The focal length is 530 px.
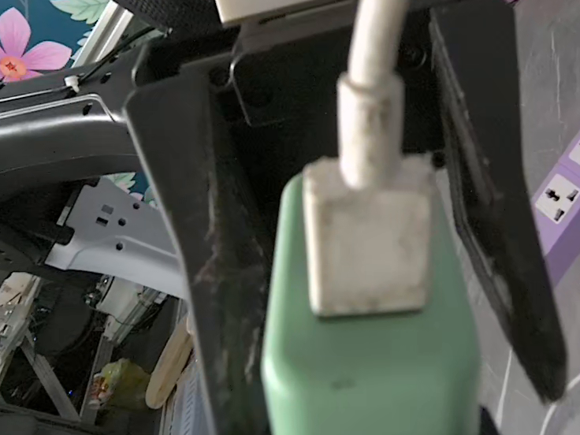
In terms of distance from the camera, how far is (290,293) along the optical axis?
2.98 inches

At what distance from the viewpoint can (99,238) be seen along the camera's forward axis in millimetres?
446

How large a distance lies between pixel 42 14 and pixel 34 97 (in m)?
0.412

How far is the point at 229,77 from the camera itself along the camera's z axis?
130mm

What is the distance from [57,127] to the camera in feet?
1.032

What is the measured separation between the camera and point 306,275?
0.077m

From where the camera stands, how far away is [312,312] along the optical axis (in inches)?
2.87

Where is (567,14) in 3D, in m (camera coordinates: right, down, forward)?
(0.317, -0.215, 0.542)

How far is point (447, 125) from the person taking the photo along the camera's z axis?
0.118 metres

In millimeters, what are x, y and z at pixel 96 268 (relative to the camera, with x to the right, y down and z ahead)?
(-149, 33, 459)

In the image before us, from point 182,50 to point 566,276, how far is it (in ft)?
1.326

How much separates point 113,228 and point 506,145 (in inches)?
15.36

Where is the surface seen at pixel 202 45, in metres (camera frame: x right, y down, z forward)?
(-0.022, -0.044, 0.141)

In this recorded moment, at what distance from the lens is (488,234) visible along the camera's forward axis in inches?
4.18

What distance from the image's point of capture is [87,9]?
67.5cm
